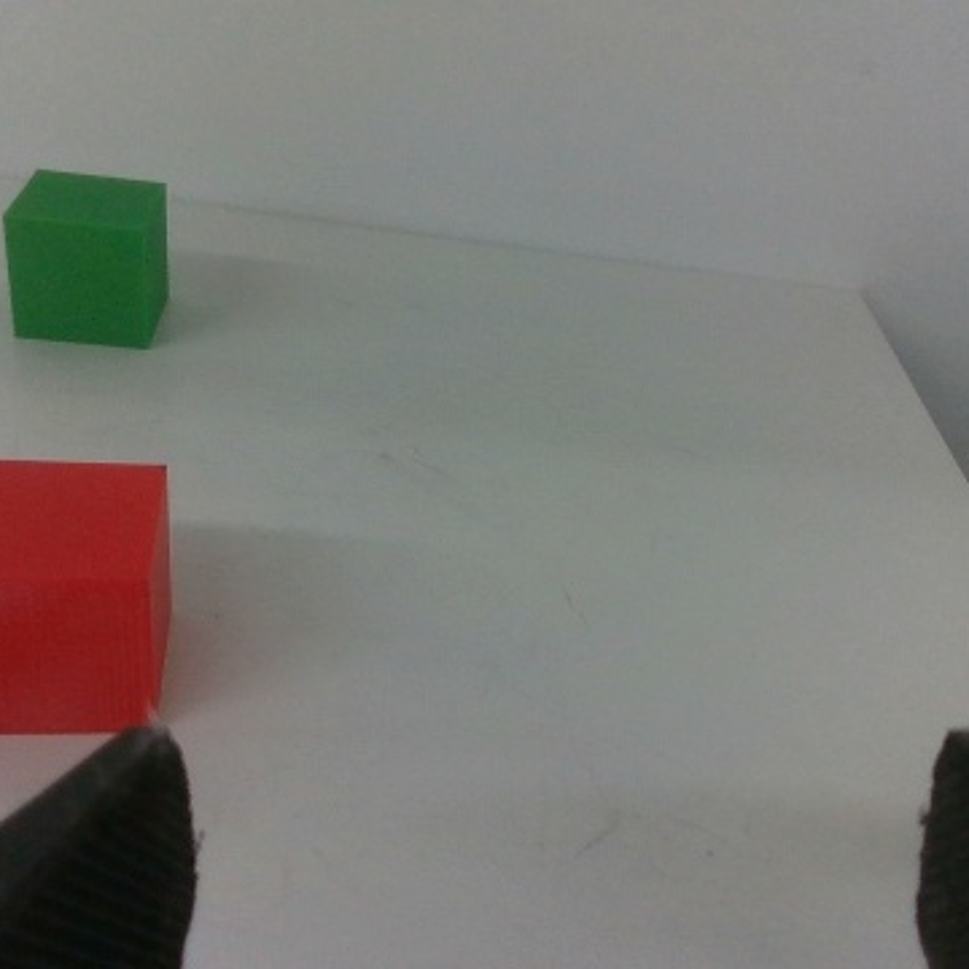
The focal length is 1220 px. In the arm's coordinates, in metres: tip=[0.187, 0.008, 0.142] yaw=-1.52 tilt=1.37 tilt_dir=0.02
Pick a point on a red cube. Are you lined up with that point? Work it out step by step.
Red cube: at (49, 593)
Spot straight below the gripper: below the image
Offset right in the image ≈ -0.100 m
Offset up in the image ≈ 0.147 m
Image right, in the arm's axes = (cos(yaw), sin(yaw)) = (cos(-1.52), sin(-1.52)) = (0.051, -0.999)
Image up, in the arm's axes = (-sin(yaw), cos(yaw)) = (0.999, 0.051)
Move = offset right · image right + offset up · image up = -0.100 · (0.051, -0.999) + 0.147 · (0.999, 0.051) = (0.142, 0.107) m
Goal = tip + move = (0.187, 0.008) + (0.142, 0.107) = (0.329, 0.115) m
Length of the move = √(0.142² + 0.107²) = 0.178 m
Lined up (within 0.02 m)? 0.178 ≥ 0.02, so no
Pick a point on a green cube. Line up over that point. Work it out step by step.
Green cube: at (87, 257)
Spot straight below the gripper: below the image
Offset right in the image ≈ -0.153 m
Offset up in the image ≈ 0.359 m
Image right, in the arm's axes = (cos(yaw), sin(yaw)) = (cos(-1.52), sin(-1.52)) = (0.051, -0.999)
Image up, in the arm's axes = (-sin(yaw), cos(yaw)) = (0.999, 0.051)
Move = offset right · image right + offset up · image up = -0.153 · (0.051, -0.999) + 0.359 · (0.999, 0.051) = (0.351, 0.171) m
Goal = tip + move = (0.187, 0.008) + (0.351, 0.171) = (0.538, 0.179) m
Length of the move = √(0.351² + 0.171²) = 0.390 m
Lined up before moving (within 0.02 m)? 0.390 ≥ 0.02, so no
